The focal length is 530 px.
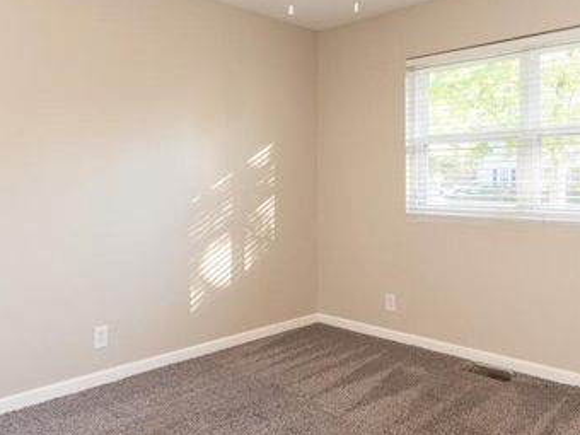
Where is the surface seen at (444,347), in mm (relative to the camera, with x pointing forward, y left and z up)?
(3769, -1074, -890)

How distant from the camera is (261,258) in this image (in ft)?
13.6

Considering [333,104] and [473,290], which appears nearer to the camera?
[473,290]

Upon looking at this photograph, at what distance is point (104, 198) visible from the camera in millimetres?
3203

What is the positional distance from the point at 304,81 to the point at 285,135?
521 millimetres

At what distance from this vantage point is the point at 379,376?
132 inches

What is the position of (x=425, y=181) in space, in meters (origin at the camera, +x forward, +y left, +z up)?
(3.84, -0.98, 0.27)

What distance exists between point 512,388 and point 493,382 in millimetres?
114

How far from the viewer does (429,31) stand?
12.1ft

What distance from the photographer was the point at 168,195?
3508 mm

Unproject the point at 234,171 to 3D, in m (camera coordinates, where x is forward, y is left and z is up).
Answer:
(3.89, 0.40, 0.34)

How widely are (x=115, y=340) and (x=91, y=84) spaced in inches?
60.5

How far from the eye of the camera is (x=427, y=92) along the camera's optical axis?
3.79 m

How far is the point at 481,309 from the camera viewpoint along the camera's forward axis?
357 cm

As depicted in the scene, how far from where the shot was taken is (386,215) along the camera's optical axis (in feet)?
13.4

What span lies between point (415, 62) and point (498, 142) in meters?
0.87

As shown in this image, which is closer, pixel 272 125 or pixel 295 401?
pixel 295 401

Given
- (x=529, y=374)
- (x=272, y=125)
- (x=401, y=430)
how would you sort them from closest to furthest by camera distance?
1. (x=401, y=430)
2. (x=529, y=374)
3. (x=272, y=125)

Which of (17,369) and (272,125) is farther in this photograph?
(272,125)

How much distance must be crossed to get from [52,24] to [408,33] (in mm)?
2391

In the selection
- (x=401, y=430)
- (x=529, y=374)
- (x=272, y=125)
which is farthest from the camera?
(x=272, y=125)

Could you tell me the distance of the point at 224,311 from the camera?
12.8ft

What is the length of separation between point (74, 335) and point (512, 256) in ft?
8.84
